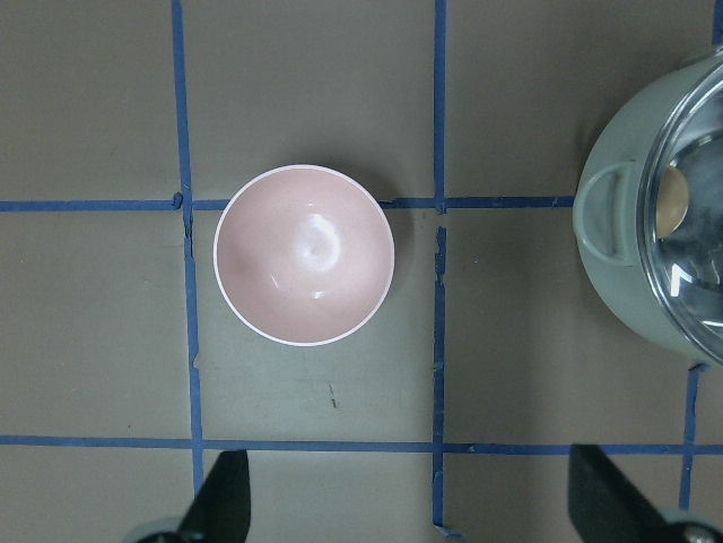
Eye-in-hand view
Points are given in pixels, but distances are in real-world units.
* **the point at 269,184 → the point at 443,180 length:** 15.9 centimeters
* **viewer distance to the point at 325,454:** 51.8 centimeters
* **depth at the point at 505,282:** 49.0 centimeters
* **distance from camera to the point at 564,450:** 50.7 centimeters
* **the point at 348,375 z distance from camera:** 50.7 centimeters
